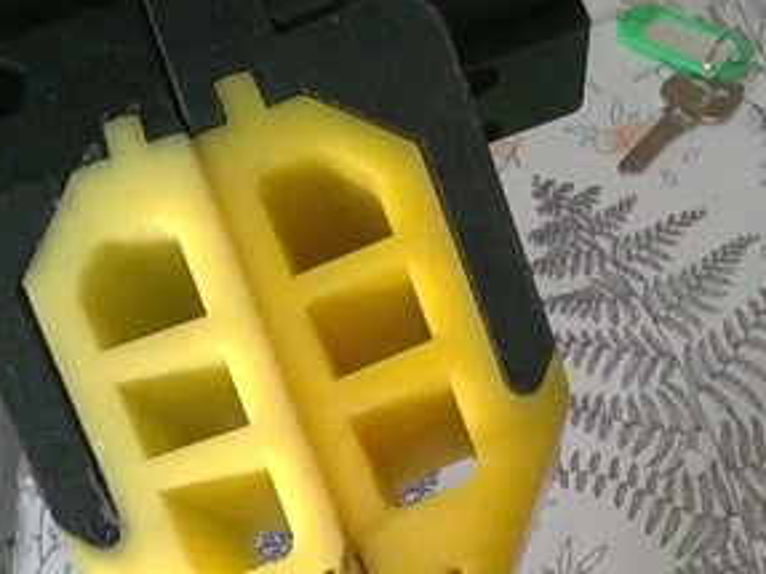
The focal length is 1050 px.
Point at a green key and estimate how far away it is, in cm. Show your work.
Location: (681, 52)
Edges: (618, 20), (751, 69)
Span in pixels = sqrt((751 - 618)**2 + (69 - 20)**2) = 142 px
True span ~ 4.9 cm
Depth = focal length * true span / span in pixels = 1050 * 4.9 / 142 = 36.2 cm
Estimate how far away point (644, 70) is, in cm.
34.9
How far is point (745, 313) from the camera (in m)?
0.30
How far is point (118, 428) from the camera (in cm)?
9.8
